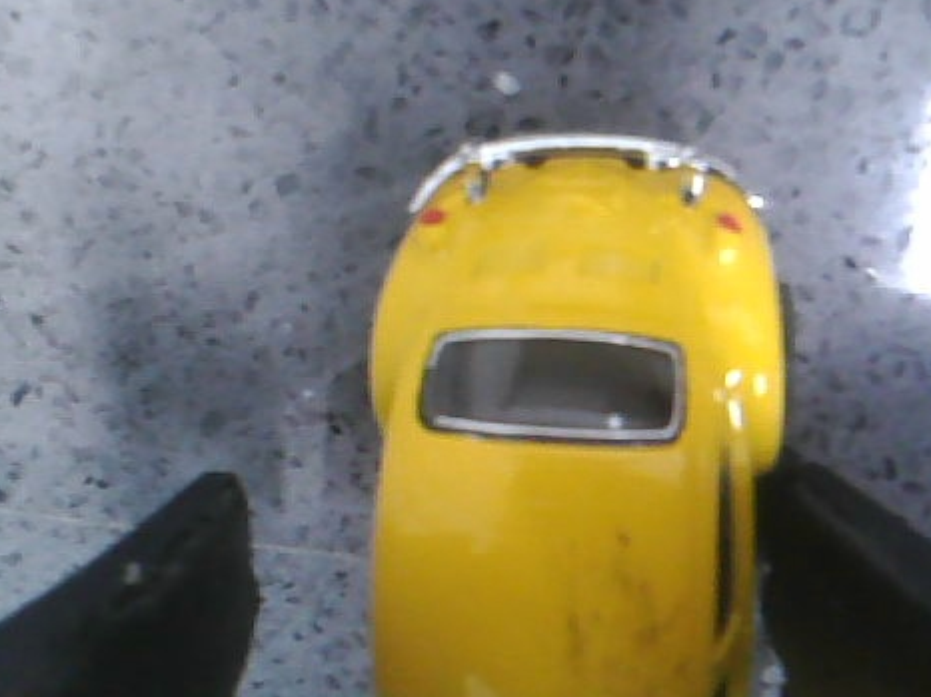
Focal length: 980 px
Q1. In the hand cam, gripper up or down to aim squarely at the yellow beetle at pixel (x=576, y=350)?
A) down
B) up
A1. B)

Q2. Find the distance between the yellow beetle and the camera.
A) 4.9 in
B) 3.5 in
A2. B)

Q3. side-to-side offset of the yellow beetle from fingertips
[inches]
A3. 0.3 in right

